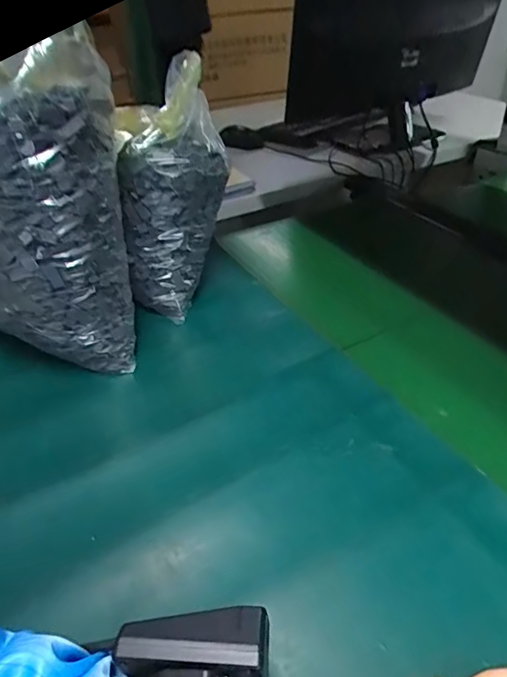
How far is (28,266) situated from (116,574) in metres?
0.25

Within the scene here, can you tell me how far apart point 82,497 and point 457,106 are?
114.9 centimetres

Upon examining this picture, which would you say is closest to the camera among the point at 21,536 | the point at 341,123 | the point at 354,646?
the point at 354,646

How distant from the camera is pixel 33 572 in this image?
32.1cm

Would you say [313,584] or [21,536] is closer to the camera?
[313,584]

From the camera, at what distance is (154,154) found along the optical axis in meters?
0.47

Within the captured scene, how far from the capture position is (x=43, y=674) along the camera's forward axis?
199 mm

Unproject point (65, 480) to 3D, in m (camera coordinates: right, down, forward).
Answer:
(-0.144, 0.109, 0.370)

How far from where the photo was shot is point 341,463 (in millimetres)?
372

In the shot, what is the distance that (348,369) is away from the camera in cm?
44.8

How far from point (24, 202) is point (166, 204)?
0.490ft

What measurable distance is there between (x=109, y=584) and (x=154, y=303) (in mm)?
289

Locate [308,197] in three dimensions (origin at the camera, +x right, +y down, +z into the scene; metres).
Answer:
(0.094, -0.238, 0.817)

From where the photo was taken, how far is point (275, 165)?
835mm

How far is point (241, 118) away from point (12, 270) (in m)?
0.72

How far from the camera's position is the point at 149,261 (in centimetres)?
50.6

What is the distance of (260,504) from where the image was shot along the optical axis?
0.35 meters

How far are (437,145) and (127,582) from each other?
1.01m

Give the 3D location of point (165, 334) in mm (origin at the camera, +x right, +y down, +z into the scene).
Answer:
(-93, -4, 506)

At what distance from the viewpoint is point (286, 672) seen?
0.869 ft

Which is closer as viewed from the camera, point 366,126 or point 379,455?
point 379,455

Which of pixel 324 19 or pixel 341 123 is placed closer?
pixel 324 19

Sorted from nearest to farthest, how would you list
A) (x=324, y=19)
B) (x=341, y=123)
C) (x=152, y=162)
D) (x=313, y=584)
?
(x=313, y=584) < (x=152, y=162) < (x=324, y=19) < (x=341, y=123)
